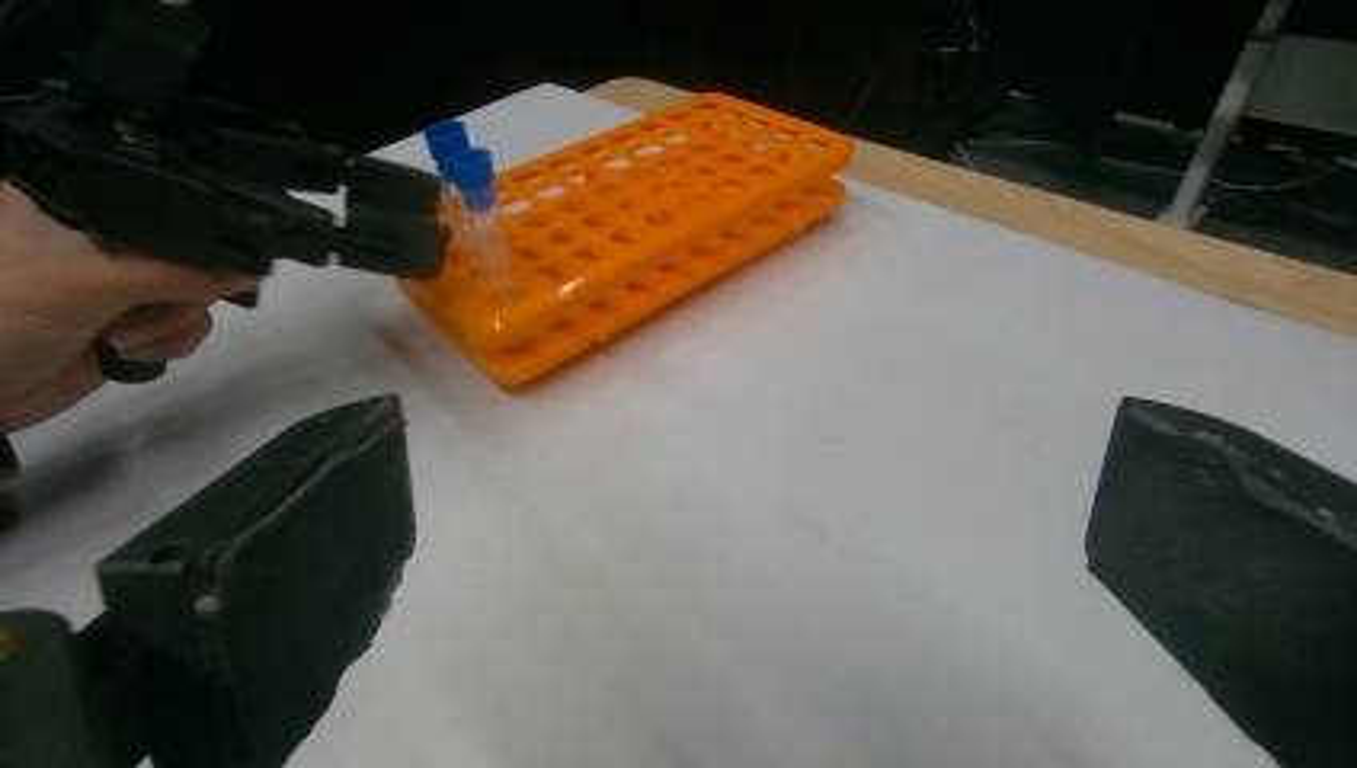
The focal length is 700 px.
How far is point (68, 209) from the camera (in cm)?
22.0
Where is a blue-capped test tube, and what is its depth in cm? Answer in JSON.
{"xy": [481, 238], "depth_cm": 27.6}
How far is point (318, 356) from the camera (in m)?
0.355
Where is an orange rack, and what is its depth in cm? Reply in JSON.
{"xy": [638, 212], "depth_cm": 34.5}
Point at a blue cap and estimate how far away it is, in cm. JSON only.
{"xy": [468, 164], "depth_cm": 25.3}
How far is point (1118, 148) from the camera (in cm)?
176.6
